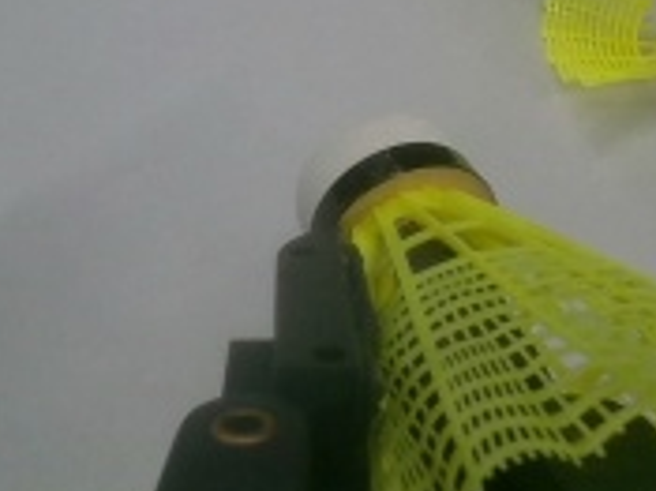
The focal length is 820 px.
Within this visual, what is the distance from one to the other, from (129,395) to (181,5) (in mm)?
125

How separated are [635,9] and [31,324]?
223 mm

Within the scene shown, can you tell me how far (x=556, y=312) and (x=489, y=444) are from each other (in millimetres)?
19

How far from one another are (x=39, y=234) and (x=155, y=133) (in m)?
0.045

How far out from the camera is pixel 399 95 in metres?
0.258

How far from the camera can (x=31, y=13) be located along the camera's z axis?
0.233m

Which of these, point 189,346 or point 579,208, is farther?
point 579,208

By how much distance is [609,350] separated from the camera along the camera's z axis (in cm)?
8.2

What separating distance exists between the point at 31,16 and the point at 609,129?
188 millimetres

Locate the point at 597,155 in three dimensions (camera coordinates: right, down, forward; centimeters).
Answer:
(8.8, -3.0, 27.0)

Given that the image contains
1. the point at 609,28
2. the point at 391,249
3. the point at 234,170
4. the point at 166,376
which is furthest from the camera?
the point at 609,28

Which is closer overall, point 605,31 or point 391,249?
point 391,249

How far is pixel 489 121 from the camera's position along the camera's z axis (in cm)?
26.4

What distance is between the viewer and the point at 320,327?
0.086 metres

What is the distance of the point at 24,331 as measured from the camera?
0.624ft

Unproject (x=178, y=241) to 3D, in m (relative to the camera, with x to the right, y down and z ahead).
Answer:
(-0.040, -0.001, 0.213)

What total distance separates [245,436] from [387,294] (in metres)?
0.030

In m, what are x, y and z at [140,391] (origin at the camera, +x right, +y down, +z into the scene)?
(-0.045, 0.035, 0.192)

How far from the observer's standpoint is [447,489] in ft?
0.247

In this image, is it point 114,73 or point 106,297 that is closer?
point 106,297

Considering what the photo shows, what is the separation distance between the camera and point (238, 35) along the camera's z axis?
0.251 m

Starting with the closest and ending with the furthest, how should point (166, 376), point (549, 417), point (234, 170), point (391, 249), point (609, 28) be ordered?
1. point (549, 417)
2. point (391, 249)
3. point (166, 376)
4. point (234, 170)
5. point (609, 28)

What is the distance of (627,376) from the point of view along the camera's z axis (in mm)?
79
